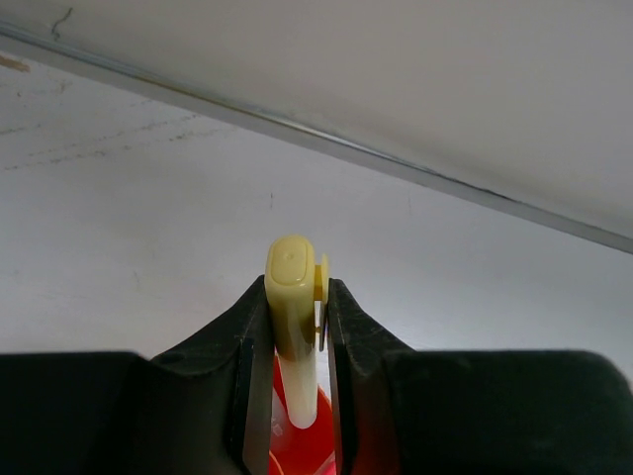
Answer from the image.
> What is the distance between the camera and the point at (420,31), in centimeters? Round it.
The depth is 29 cm.
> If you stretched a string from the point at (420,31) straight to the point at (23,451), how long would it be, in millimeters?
Looks like 329 mm.
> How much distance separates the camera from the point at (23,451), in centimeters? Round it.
3 cm, roughly.
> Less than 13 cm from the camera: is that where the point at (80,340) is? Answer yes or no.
No
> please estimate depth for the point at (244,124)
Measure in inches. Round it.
Around 15 in.
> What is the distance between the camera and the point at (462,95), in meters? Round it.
It's roughly 0.34 m from the lens.
